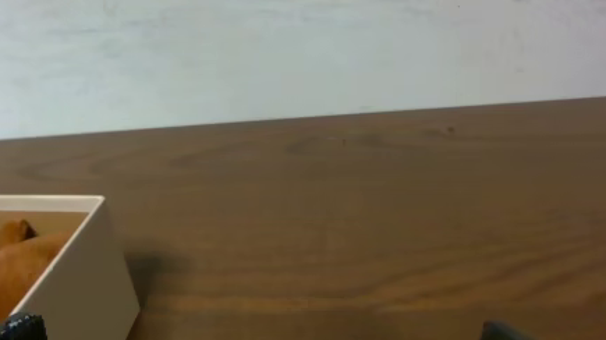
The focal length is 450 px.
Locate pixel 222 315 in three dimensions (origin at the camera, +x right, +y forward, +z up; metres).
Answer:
(-0.058, 0.316, -0.105)

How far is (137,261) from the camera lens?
372 mm

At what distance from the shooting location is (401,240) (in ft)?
1.26

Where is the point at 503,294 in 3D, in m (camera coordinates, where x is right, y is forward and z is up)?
(0.139, 0.328, -0.088)

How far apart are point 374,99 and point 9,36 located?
0.48 m

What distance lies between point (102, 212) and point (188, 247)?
0.13 meters

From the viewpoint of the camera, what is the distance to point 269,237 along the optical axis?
1.296 ft

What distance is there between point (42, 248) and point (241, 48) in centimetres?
37.8

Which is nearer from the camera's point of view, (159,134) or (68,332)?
(68,332)

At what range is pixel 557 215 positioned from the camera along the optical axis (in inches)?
15.99

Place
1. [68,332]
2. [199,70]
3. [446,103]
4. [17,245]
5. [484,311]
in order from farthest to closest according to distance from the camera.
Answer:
[446,103], [199,70], [484,311], [17,245], [68,332]

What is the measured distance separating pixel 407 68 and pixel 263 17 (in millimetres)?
193

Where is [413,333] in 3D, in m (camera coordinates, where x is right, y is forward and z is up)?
(0.071, 0.300, -0.107)

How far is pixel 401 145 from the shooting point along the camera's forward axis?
1.759 feet

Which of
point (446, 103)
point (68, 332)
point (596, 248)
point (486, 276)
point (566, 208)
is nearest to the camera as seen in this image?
point (68, 332)

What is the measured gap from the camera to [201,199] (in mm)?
452

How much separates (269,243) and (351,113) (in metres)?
0.29

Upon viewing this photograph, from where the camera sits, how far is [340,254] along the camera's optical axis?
0.37 meters

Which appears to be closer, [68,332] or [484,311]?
[68,332]

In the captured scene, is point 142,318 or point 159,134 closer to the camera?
point 142,318

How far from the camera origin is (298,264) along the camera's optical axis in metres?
0.36

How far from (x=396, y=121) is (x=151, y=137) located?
32.1 cm

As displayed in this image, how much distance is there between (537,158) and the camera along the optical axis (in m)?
0.49
